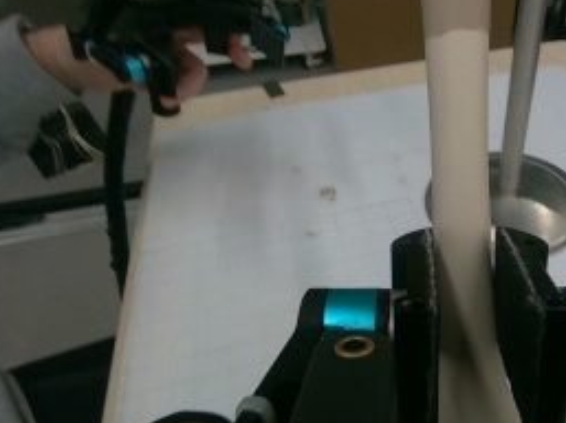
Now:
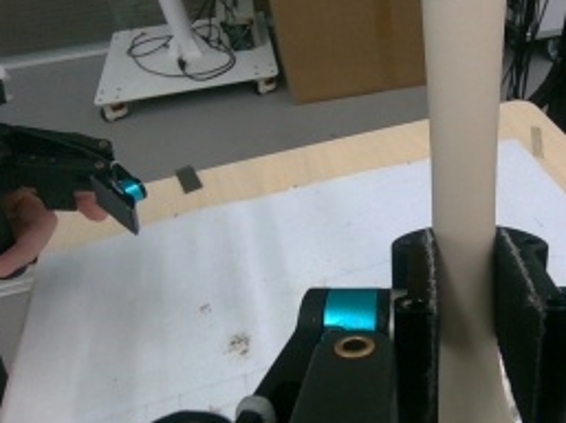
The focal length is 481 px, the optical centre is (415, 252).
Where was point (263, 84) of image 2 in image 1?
[310, 58]
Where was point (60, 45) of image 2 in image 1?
hidden
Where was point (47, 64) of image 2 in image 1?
hidden
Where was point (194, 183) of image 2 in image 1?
[278, 92]
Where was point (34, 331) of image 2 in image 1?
[158, 180]
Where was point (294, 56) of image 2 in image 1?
[341, 31]
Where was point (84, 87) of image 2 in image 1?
hidden
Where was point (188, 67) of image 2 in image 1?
hidden
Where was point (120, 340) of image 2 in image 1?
[229, 188]
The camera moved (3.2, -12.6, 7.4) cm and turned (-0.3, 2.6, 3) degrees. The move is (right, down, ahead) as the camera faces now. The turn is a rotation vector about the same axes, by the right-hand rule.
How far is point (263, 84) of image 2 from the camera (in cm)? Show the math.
In image 1: (310, 58)
Lens distortion: small
Corrected for the turn = (310, 58) rotated by (0.3, -2.6, -3) degrees = (276, 59)
Disparity in y = 59 - 84 = -25 px
Pixels from centre = 59 - 252 = -193 px
Depth = (focal length * move down - pixels from centre * move ahead) / disparity = (481 * (-12.6) - (-193) * 7.4) / (-25) = (-6060.6 - (-1428.2)) / (-25) = -4632.4 / (-25) = 185.3 cm
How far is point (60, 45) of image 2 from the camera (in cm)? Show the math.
In image 1: hidden, so can't triangulate
Estimated depth ~ 215.0 cm
